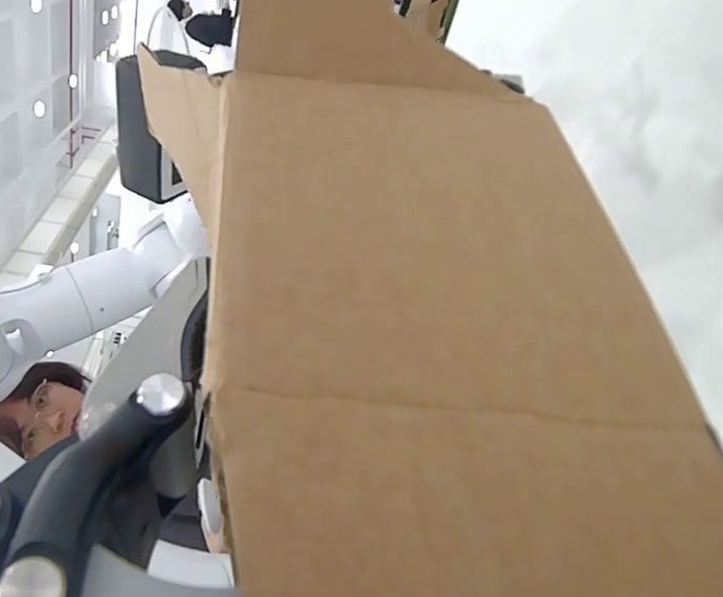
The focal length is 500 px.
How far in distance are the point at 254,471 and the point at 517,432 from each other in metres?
0.036

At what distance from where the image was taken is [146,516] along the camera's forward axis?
0.076 m

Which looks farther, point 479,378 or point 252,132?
point 252,132

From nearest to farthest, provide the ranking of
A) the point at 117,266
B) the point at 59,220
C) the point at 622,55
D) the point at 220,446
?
1. the point at 220,446
2. the point at 622,55
3. the point at 117,266
4. the point at 59,220

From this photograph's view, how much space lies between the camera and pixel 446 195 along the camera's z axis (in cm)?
9.8

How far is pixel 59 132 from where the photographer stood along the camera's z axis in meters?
6.126

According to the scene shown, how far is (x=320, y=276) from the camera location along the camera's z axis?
80 millimetres

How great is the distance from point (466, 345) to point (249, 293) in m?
0.033

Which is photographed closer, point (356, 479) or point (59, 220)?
point (356, 479)

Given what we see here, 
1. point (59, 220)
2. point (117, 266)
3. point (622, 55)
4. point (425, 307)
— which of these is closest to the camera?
point (425, 307)

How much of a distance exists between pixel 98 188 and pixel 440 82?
7162 millimetres

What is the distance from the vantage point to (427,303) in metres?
0.082

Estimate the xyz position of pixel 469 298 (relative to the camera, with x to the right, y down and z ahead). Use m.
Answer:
(0.017, 0.000, 0.085)

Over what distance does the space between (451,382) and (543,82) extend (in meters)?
0.419

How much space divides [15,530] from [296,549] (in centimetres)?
3.9

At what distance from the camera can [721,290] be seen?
0.283m

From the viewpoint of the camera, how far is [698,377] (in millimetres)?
292

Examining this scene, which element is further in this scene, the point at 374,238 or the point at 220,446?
the point at 374,238

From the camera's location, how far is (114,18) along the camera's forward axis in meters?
5.914

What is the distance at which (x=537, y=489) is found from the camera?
69 mm

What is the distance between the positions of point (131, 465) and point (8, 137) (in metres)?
7.182

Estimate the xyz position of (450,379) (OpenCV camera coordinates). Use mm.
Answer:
(12, 11, 75)

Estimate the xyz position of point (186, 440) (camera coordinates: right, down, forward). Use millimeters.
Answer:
(-29, 23, 79)
